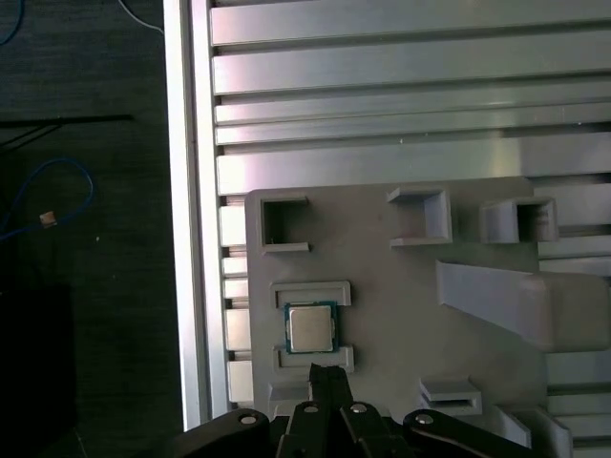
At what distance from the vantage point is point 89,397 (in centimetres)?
113.7

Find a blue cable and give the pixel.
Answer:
[92, 184]

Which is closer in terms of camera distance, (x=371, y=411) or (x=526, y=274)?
(x=371, y=411)

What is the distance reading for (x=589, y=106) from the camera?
28.8 centimetres

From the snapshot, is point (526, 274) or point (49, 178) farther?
point (49, 178)

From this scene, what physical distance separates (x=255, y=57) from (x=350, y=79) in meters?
0.077

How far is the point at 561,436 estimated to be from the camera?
243 mm

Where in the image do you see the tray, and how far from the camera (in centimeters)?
(401,316), 28.1 centimeters

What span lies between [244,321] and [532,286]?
20.2 centimetres

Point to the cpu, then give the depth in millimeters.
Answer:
(310, 327), 268 millimeters

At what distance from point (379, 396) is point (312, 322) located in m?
0.078

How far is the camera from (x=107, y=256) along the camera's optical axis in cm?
115.3

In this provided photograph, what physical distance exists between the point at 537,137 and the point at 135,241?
111.6cm

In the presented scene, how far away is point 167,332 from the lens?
113.2 cm

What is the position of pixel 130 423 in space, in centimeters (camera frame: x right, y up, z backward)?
(-53.3, -57.5, -113.3)

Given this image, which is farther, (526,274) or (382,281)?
(382,281)

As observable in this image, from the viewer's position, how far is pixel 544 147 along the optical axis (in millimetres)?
288

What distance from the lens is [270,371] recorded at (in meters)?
0.281

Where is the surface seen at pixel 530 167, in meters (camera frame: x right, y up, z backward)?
(0.173, 0.051, -0.288)

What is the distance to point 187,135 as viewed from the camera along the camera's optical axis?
0.297 m
